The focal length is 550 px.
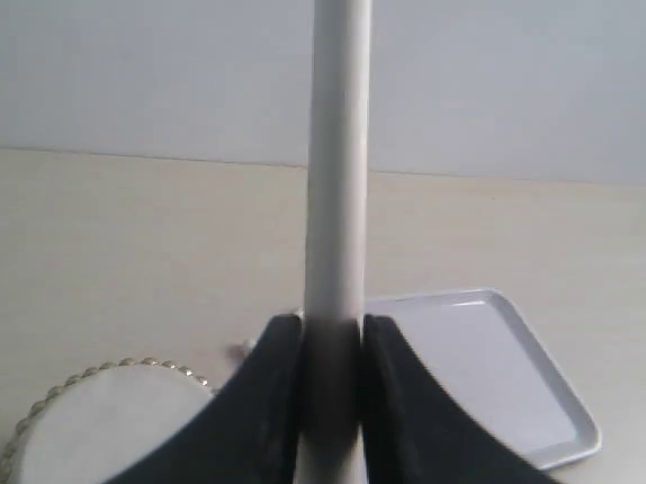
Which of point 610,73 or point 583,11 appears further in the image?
point 610,73

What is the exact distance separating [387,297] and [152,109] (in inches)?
13.01

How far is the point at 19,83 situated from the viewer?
0.563 m

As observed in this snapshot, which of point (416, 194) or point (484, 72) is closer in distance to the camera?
point (484, 72)

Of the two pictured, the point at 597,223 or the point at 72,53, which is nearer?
the point at 72,53

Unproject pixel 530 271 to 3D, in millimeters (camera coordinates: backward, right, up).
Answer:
(-693, 259, -37)

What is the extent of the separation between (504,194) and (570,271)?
0.158 meters

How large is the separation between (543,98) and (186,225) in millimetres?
477

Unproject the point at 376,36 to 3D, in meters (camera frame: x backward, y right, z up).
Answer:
(-0.599, 0.059, 0.226)

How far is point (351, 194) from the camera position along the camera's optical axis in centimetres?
11.1

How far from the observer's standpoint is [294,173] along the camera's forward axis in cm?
72.9

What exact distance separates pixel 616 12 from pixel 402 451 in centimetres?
71.9

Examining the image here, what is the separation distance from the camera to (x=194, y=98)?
0.611 meters

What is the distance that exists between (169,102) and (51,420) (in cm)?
38.8

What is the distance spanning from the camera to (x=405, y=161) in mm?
741

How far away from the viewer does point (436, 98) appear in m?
0.676

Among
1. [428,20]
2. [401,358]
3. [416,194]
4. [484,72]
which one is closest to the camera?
[401,358]

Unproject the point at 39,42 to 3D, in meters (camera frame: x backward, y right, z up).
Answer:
(-0.536, -0.274, 0.194)

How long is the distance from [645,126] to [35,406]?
32.03 inches

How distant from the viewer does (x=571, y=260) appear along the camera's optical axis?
73.4 cm

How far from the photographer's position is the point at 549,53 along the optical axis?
662mm

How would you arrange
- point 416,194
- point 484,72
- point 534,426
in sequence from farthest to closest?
point 416,194
point 484,72
point 534,426

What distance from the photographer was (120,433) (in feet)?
1.042
